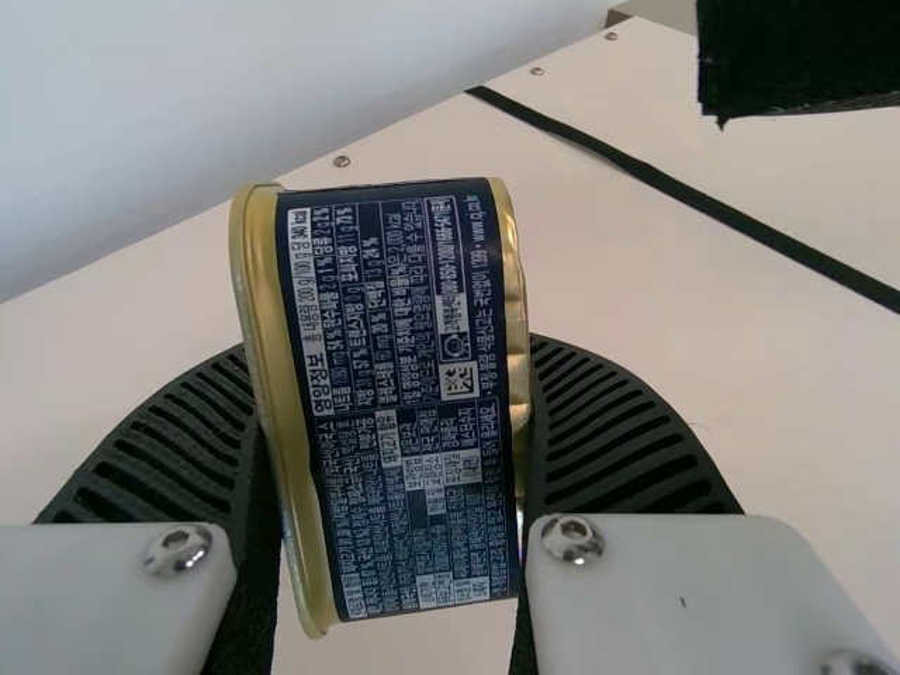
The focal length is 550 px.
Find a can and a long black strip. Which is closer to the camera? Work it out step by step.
Can: at (380, 294), depth ~ 9.2 cm
Long black strip: at (854, 280), depth ~ 38.4 cm
Depths: 9.2 < 38.4
Closer: can
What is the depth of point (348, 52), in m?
0.486
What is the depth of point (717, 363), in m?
0.336
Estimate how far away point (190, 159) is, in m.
0.438
